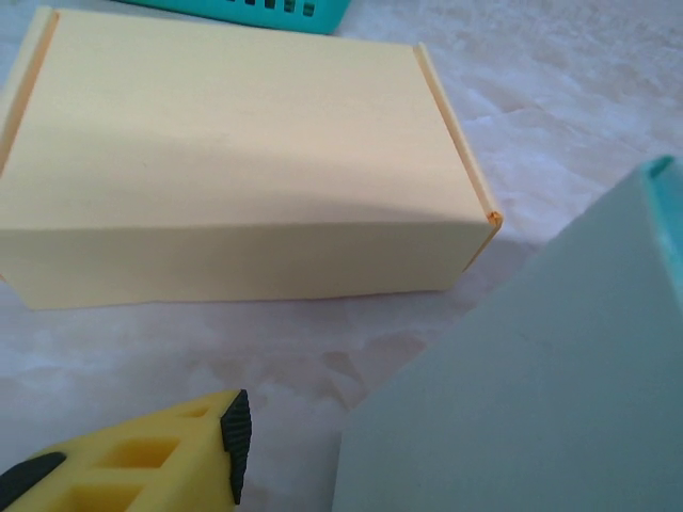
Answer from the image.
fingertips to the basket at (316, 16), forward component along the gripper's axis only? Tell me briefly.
About 19.9 centimeters along the axis.
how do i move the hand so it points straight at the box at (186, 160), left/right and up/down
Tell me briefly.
Just 4.5 centimeters to the left and 4.4 centimeters up.
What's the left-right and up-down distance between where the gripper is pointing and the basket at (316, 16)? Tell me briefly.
Go 1.2 centimeters to the left and 9.2 centimeters up.
